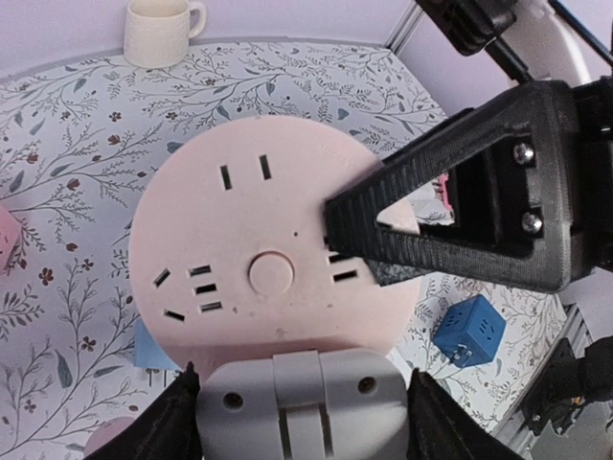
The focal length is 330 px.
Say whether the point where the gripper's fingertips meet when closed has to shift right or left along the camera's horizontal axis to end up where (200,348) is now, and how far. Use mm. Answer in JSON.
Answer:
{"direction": "left", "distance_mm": 36}

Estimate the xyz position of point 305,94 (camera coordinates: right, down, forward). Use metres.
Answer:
(0.002, -0.204, 0.479)

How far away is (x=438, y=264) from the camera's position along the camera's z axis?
0.091 m

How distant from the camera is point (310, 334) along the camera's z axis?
0.102 m

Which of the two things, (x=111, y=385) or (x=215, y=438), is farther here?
(x=111, y=385)

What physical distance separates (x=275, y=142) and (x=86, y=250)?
27.2 centimetres

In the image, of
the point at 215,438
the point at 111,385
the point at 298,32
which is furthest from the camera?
the point at 298,32

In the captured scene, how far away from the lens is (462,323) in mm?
322

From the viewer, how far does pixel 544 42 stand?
86 millimetres

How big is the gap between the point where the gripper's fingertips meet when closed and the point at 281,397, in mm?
14

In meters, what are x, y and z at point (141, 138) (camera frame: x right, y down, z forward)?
(-0.193, -0.104, 0.347)

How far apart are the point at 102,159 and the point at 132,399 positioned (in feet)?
0.835

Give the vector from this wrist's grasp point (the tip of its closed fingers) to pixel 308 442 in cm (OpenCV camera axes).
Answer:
(0.1, 0.9, -1.6)

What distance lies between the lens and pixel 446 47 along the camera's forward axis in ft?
1.996

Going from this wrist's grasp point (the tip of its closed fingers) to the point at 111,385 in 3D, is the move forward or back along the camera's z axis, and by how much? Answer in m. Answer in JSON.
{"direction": "forward", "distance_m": 0.132}

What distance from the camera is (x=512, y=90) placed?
0.076 m

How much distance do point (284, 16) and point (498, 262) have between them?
609mm

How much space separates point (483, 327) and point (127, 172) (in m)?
0.428

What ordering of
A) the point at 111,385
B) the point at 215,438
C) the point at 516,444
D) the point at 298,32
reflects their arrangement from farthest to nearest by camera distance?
1. the point at 298,32
2. the point at 516,444
3. the point at 111,385
4. the point at 215,438

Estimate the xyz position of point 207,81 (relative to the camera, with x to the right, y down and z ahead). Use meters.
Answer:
(-0.139, -0.207, 0.426)

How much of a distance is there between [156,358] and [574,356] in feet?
2.147

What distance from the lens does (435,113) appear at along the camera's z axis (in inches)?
23.60

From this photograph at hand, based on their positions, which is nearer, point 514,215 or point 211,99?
point 514,215

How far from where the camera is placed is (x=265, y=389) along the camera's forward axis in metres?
0.082

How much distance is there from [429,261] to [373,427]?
0.169ft

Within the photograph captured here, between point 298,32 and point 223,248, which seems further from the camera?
point 298,32

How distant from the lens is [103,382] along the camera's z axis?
0.224 meters
